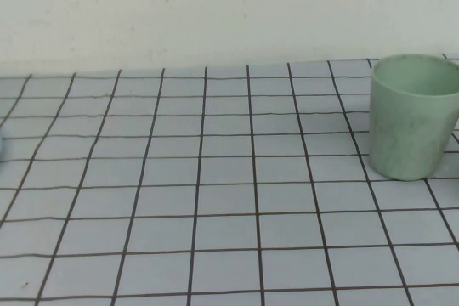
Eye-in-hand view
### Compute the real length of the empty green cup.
9.7cm

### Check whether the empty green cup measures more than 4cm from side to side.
yes

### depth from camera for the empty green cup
35.8cm

